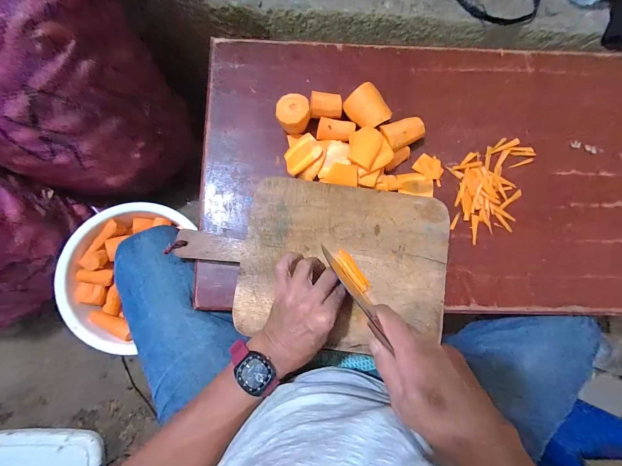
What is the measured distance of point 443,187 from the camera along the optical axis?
0.440m

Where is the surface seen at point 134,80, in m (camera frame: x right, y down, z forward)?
(-0.338, -0.293, 0.522)

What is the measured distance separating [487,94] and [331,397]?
0.526 m

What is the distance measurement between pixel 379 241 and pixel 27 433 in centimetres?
106.8

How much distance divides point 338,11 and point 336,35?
0.165 ft

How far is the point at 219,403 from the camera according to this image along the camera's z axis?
30.5cm

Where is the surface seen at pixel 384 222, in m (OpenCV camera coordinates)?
(0.109, -0.016, 0.402)

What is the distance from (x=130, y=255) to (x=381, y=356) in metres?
0.382

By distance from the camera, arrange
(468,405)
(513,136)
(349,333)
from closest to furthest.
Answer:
1. (468,405)
2. (349,333)
3. (513,136)

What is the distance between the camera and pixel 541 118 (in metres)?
0.457

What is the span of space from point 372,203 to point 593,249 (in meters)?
0.383

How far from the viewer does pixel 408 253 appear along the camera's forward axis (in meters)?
0.396

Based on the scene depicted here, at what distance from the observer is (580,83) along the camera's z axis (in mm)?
463

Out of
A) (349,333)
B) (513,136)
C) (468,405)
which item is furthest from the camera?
(513,136)

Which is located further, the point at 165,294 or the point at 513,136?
the point at 513,136

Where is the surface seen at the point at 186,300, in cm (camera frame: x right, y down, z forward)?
(-18.4, 10.0, 40.3)

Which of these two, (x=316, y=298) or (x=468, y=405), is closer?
(x=468, y=405)

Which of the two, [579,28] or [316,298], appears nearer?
[316,298]

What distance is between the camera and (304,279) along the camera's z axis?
0.328m

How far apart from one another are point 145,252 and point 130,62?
1.216ft

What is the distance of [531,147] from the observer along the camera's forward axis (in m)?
0.450

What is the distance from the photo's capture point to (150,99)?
563mm

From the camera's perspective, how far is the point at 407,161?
1.448 ft
